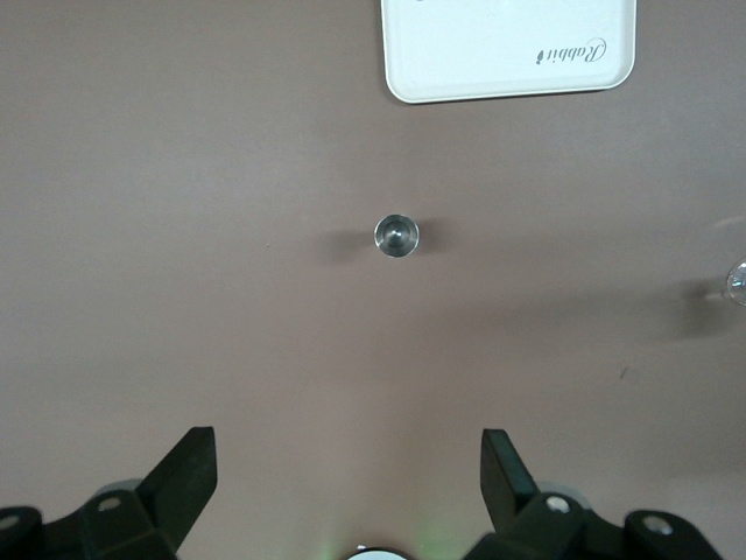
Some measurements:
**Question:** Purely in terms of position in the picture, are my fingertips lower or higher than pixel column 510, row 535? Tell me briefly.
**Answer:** In the picture, the fingertips appear higher than pixel column 510, row 535.

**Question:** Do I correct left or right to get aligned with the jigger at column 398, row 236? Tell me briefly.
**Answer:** I'm going with right.

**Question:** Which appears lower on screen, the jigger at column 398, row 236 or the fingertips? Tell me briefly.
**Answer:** The fingertips are lower in the photo.

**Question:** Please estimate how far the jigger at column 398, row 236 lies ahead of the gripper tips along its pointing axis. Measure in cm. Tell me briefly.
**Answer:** That'd be 33.9 centimeters.

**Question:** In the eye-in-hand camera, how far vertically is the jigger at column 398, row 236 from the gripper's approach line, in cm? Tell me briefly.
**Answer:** 8.6 centimeters up in the wrist view.

